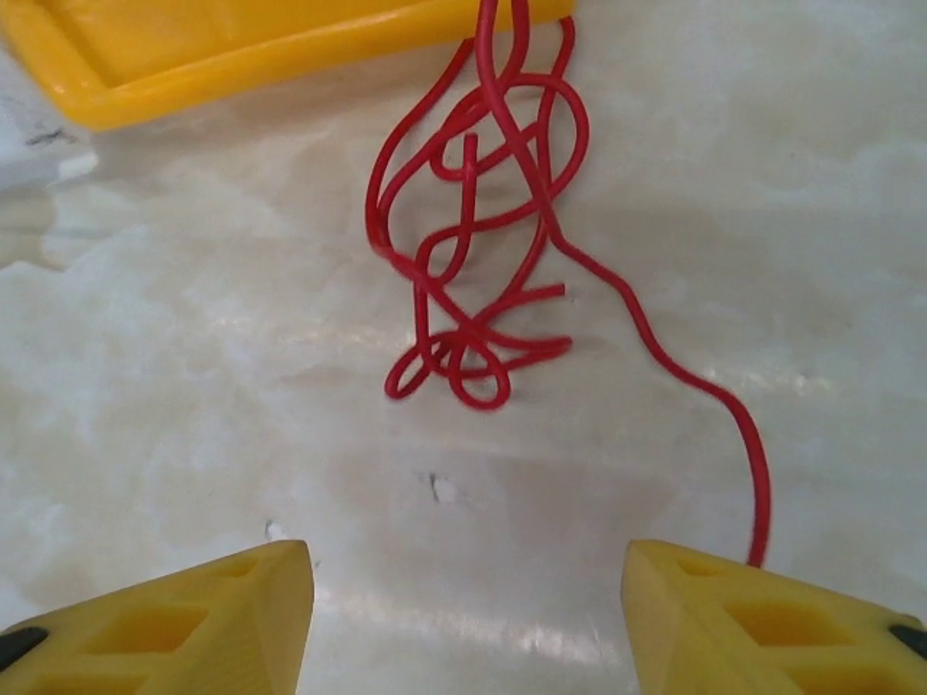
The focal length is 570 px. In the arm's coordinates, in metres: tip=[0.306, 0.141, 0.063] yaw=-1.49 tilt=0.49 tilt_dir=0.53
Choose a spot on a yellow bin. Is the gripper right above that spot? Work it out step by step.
Yellow bin: pixel (118, 64)
Spot straight below the gripper: (514, 488)
Error right in the image ~ -0.081 m
Error up in the image ~ 0.098 m
Image right, in the arm's axes = (cos(yaw), sin(yaw)) = (cos(-1.49), sin(-1.49)) = (0.081, -0.997)
Image up, in the arm's axes = (-sin(yaw), cos(yaw)) = (0.997, 0.081)
Move = error right * image right + error up * image up = -0.081 * (0.081, -0.997) + 0.098 * (0.997, 0.081) = (0.091, 0.089) m
Target = tip + move = (0.306, 0.141) + (0.091, 0.089) = (0.397, 0.230) m
Distance to move = sqrt(0.091**2 + 0.089**2) = 0.127 m
Lined up (within 0.02 m)? 0.127 >= 0.02, so no
